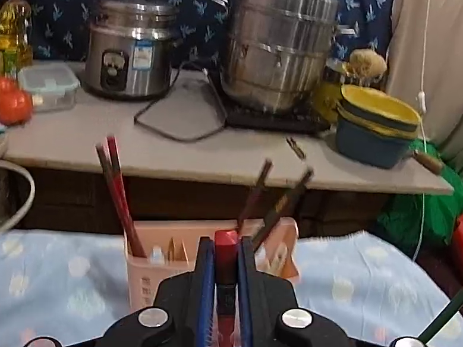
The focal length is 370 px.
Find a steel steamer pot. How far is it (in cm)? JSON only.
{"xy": [279, 39], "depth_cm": 81.2}
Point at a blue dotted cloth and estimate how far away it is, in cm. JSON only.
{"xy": [374, 300], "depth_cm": 47.0}
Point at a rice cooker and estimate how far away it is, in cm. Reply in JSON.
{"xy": [129, 57], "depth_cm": 86.3}
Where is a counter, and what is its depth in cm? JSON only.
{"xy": [201, 145], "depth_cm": 79.2}
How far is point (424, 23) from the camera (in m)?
1.002
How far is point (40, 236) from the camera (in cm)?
49.3
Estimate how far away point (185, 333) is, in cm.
7.7
